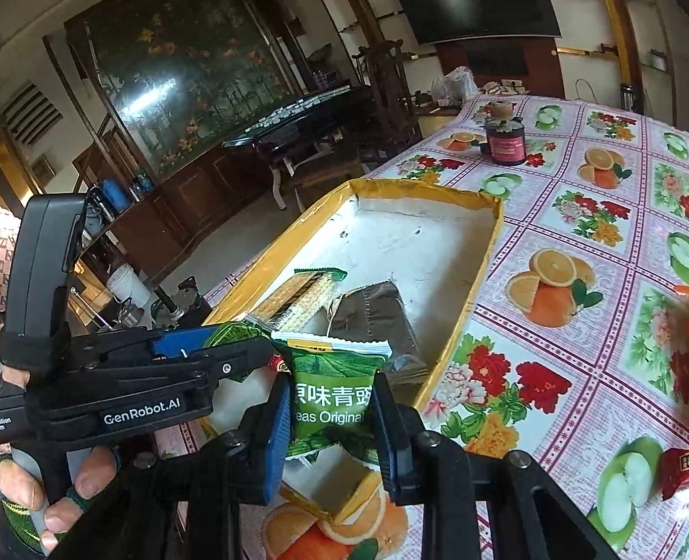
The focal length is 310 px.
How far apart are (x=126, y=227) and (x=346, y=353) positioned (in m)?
2.774

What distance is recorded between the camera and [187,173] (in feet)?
7.775

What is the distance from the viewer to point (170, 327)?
0.793ft

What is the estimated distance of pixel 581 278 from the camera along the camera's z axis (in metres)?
0.196

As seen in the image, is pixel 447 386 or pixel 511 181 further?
pixel 511 181

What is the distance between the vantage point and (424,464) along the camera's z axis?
0.219 feet

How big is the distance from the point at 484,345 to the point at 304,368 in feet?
0.473

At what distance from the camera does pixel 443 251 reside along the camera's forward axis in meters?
0.275

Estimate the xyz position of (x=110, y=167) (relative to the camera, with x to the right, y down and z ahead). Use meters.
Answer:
(-2.040, -1.049, 1.973)

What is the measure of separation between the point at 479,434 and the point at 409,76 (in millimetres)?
3015

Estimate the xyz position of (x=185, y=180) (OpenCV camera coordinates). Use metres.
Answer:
(-1.406, -0.918, 2.378)

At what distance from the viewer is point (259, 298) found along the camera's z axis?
0.280m

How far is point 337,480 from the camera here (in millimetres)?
154

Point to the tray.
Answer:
[478,271]

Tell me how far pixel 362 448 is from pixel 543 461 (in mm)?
115

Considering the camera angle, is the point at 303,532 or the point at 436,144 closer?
the point at 303,532

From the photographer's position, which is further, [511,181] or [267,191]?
[267,191]

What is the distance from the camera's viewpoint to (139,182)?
2149 millimetres
